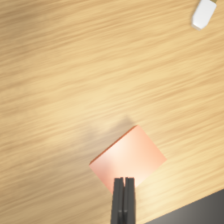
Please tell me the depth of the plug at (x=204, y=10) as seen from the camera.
24.3 centimeters

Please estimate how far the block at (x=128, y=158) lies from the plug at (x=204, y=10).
15.4 centimeters

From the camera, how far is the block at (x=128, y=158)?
20.3 centimeters

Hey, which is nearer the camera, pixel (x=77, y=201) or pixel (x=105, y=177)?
pixel (x=105, y=177)

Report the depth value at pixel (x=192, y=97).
24.4 centimeters

